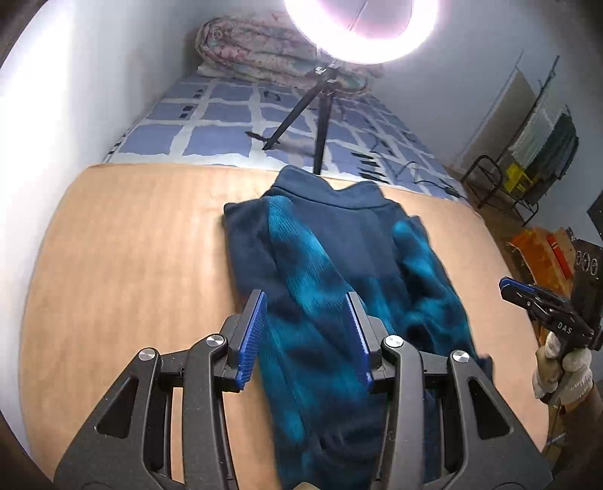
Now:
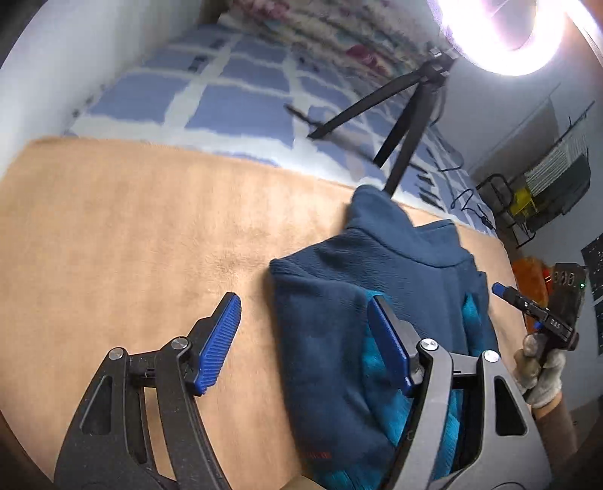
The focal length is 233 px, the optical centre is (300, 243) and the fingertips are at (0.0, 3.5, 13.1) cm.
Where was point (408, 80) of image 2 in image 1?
[311, 96]
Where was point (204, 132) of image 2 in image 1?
[194, 156]
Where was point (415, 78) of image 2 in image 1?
[316, 93]
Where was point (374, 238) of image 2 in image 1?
[288, 191]
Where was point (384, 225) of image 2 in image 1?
[300, 184]
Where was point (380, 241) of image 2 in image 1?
[292, 192]
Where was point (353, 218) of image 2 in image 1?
[275, 183]
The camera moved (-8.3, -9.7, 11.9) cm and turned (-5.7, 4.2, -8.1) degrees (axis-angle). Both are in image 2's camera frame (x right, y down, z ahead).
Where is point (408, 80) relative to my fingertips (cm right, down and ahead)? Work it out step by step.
Match in image 1: (311, 96)
Lens distortion: too large to triangulate
Depth by eye ≈ 18.9 cm
Right of the camera ≈ 11.9 cm
Down from the camera ≈ -17.9 cm
From the fingertips = (right, down, depth) − fingertips = (11.9, -17.9, 18.9) − (0.0, 3.5, 13.1) = (11.9, -21.4, 5.8) cm
Between the fingers? no
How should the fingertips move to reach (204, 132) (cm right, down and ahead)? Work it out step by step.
Match in image 1: (194, 156)
Lens distortion: too large to triangulate
Depth by eye ≈ 18.4 cm
Right of the camera ≈ -8.9 cm
Down from the camera ≈ -10.2 cm
From the fingertips = (right, down, depth) − fingertips = (-8.9, -10.2, 18.4) − (0.0, 3.5, 13.1) = (-8.9, -13.7, 5.3) cm
Between the fingers? no
